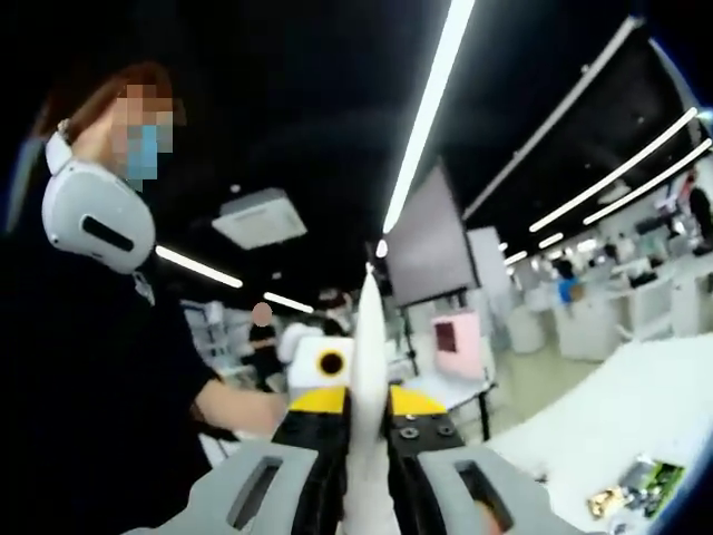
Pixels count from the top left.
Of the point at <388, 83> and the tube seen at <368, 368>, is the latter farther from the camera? no
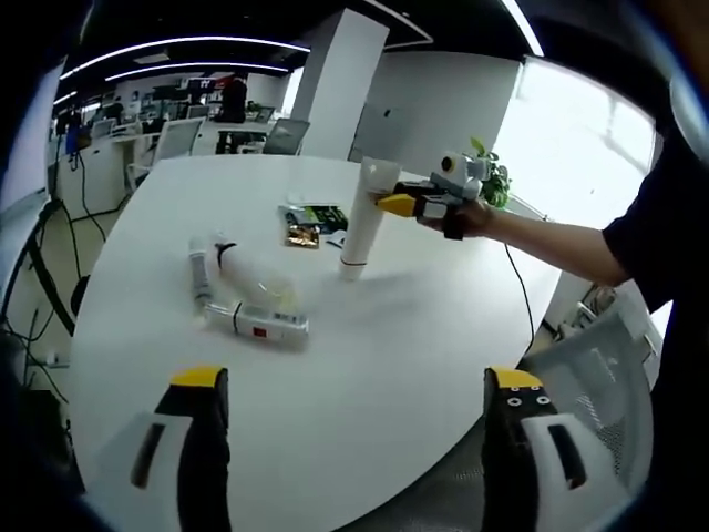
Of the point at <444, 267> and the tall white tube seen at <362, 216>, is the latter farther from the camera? no
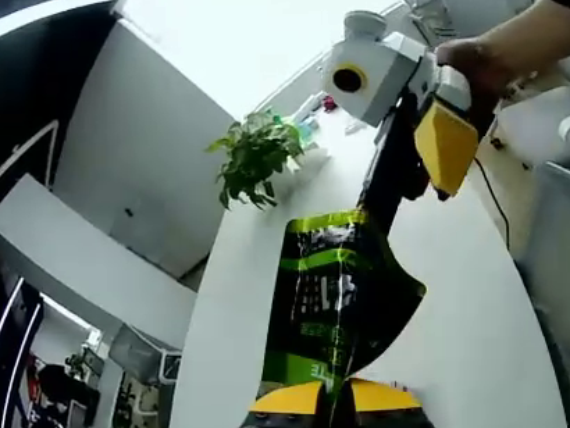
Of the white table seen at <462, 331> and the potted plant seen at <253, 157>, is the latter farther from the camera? yes
